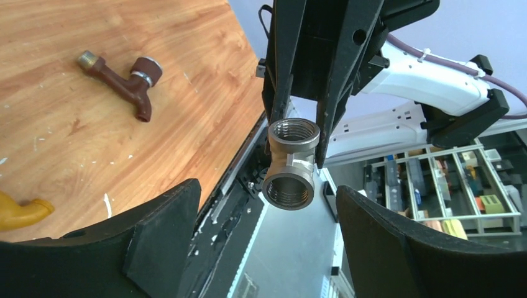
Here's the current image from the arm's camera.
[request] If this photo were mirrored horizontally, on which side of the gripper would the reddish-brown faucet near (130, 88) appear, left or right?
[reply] right
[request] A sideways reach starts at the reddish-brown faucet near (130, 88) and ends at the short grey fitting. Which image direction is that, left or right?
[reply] right
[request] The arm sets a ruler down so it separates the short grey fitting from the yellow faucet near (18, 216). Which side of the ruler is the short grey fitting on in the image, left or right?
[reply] right
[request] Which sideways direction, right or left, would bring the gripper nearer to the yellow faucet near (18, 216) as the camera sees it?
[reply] left
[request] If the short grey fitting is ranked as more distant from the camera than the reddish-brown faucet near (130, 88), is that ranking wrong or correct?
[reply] wrong
